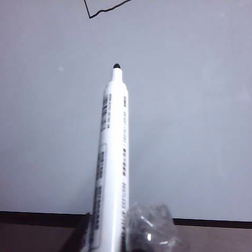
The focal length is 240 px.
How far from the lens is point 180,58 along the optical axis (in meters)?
0.358

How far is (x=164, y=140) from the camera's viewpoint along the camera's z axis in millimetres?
422

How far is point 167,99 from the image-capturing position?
0.390 metres

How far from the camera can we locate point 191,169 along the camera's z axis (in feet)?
1.406

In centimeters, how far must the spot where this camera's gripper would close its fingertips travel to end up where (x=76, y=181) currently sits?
45.6

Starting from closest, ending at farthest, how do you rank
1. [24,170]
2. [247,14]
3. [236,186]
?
[247,14] < [236,186] < [24,170]

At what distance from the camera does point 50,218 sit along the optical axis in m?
0.597

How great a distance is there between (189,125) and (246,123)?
0.284 feet

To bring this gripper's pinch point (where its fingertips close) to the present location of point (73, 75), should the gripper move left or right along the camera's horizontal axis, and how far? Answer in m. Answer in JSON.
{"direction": "left", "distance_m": 0.088}

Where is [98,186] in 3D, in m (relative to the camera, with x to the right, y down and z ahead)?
(-0.012, 0.026, 0.101)

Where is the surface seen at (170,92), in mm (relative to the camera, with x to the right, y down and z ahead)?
(73, -54, 384)

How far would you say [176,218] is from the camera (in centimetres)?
48.2

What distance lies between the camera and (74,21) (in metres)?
0.385

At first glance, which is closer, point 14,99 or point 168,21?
point 168,21

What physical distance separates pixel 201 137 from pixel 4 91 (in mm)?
393

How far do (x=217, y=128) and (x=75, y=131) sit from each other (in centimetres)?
26.5

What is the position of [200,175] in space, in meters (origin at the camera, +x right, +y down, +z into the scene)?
(0.134, 0.089, 0.427)

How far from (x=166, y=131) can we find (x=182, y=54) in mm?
133

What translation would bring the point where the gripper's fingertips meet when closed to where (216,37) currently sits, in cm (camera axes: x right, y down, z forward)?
(13.2, -16.1, 23.5)

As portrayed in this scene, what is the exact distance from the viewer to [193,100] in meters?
0.377

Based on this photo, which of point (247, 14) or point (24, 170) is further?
point (24, 170)

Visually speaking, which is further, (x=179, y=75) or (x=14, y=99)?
(x=14, y=99)

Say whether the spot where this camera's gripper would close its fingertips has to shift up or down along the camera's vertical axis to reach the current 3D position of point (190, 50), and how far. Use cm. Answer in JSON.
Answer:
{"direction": "up", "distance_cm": 14.8}

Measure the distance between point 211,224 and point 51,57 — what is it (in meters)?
0.426

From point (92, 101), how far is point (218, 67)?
0.220m

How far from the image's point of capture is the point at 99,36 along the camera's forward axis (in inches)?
15.05

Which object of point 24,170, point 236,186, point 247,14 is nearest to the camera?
point 247,14
